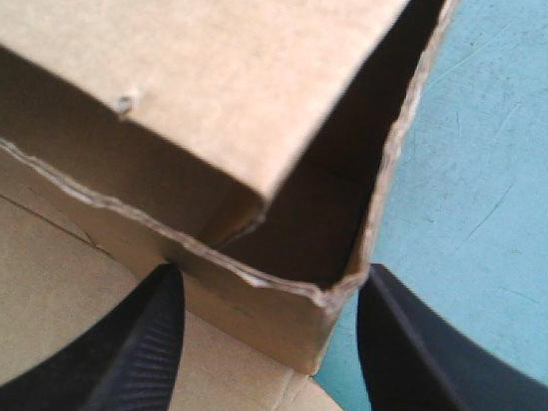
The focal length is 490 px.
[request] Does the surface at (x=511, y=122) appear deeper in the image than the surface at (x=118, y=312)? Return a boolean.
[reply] True
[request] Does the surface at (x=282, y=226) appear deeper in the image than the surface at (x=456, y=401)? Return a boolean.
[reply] True
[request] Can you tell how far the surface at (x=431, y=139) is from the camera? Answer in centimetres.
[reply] 28.6 centimetres.
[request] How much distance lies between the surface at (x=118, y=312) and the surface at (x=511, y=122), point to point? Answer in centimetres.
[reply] 26.4 centimetres.
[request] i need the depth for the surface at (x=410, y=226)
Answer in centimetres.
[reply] 27.0 centimetres.
